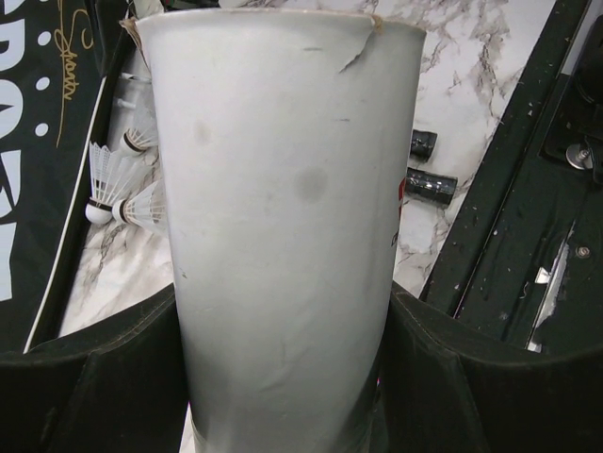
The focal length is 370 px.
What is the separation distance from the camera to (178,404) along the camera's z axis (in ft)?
0.36

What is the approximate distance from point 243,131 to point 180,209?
24mm

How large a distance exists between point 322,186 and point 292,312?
2.8 cm

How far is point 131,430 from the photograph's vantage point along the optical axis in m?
0.08

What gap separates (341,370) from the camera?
9.1 centimetres

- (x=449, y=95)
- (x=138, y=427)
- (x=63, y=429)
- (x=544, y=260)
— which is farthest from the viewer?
(x=449, y=95)

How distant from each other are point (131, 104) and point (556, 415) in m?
0.49

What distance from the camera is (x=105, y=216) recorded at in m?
0.38

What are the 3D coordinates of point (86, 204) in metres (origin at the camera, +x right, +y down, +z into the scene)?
(-0.230, -0.028, 0.387)

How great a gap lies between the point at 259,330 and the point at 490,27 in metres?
0.49

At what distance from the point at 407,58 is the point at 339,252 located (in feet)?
0.14

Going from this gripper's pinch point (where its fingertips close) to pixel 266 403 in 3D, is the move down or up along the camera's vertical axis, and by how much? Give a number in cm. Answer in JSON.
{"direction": "down", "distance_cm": 2.3}

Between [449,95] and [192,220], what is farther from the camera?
[449,95]

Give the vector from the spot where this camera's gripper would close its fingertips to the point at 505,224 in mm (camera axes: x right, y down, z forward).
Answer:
(201, -25, 205)

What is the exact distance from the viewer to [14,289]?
365mm

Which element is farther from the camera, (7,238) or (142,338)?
(7,238)

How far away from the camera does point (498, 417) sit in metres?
0.06

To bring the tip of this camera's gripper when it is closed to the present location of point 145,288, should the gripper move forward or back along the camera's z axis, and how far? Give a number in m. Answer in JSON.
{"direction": "forward", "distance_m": 0.218}

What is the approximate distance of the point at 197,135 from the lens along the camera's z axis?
2.80 inches

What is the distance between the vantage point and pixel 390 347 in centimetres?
10.7

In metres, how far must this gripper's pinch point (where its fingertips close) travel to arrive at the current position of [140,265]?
0.28

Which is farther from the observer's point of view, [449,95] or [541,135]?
[449,95]

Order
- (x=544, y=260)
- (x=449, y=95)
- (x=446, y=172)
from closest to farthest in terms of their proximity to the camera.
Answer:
1. (x=544, y=260)
2. (x=446, y=172)
3. (x=449, y=95)

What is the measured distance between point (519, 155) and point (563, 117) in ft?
0.19

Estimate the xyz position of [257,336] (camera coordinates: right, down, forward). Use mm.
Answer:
(-10, 23, 82)

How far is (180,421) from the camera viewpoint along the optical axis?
113 millimetres

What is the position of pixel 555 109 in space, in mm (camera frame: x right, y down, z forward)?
(264, -127, 383)
